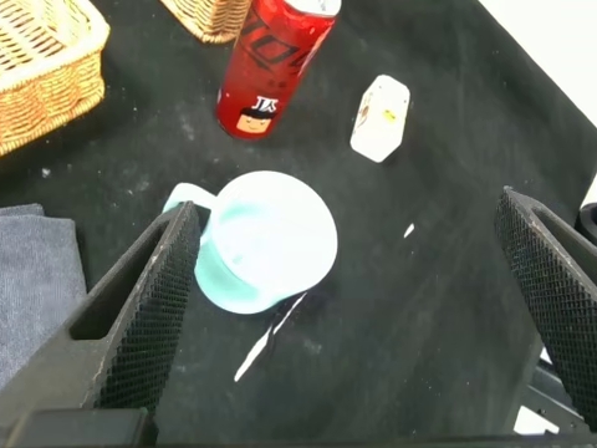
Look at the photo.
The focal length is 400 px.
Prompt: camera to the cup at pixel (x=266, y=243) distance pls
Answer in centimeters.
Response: 23.7 cm

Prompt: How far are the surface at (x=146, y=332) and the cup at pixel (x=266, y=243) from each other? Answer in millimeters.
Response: 152 mm

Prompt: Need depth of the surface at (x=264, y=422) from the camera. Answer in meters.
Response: 0.285 m

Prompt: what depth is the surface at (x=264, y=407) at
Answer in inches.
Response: 11.4 in

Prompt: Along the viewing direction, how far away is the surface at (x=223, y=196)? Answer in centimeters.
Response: 23.7 cm

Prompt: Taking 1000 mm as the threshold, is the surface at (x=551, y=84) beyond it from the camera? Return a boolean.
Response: false

